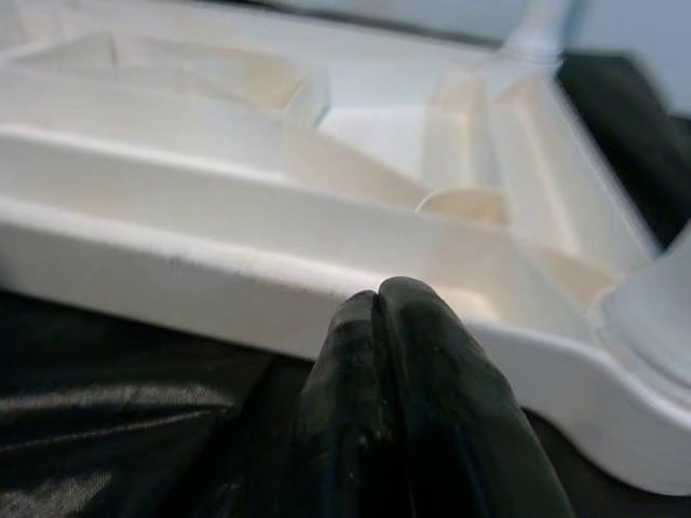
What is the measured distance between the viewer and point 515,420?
0.058 m

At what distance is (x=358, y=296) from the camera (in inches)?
3.64

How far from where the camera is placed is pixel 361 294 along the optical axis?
3.72 inches

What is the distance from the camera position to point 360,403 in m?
0.059

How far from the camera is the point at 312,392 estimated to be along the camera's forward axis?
64mm

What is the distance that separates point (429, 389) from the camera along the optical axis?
0.060 metres

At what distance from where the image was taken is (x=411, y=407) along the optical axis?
0.059 meters

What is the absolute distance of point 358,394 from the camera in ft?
0.198
